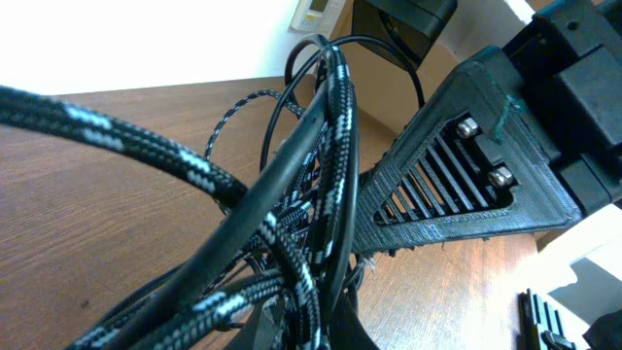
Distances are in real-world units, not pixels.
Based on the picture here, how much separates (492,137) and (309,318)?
3.34 inches

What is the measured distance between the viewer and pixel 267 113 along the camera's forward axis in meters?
0.68

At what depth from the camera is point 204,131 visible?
1.737ft

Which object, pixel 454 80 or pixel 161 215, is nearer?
pixel 454 80

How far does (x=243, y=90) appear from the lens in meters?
0.71

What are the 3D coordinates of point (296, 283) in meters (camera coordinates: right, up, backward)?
(-0.003, -0.024, -0.071)

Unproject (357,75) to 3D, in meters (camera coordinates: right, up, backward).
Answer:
(0.139, 0.305, -0.960)

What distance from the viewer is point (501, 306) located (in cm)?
51.9

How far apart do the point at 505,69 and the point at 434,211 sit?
0.06m

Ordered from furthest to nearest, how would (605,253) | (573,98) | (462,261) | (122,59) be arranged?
1. (605,253)
2. (462,261)
3. (122,59)
4. (573,98)

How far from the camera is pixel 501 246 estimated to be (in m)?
0.69

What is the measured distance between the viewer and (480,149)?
4.28 inches

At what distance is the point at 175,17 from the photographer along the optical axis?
1.682ft

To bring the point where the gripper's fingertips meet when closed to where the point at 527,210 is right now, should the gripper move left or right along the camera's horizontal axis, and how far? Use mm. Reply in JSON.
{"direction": "right", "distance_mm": 74}

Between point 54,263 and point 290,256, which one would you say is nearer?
point 290,256

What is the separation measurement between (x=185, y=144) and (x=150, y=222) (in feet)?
0.54

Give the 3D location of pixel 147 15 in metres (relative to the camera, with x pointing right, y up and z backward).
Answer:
(-0.249, 0.243, -0.474)

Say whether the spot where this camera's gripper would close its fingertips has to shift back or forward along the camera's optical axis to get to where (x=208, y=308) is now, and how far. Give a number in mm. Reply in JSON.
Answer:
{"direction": "back", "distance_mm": 38}

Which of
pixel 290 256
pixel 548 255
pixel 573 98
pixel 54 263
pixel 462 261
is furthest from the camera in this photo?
pixel 548 255

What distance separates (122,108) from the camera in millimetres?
482

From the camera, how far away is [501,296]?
544mm

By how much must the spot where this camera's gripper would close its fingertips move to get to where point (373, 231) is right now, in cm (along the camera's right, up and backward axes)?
(2.5, 1.2, -2.9)

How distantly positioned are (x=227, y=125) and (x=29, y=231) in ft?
1.11

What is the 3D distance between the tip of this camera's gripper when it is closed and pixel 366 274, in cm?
36.9

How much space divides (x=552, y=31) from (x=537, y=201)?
0.05 m

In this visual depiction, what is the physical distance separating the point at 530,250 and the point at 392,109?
50.8cm

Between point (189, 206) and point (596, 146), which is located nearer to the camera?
point (596, 146)
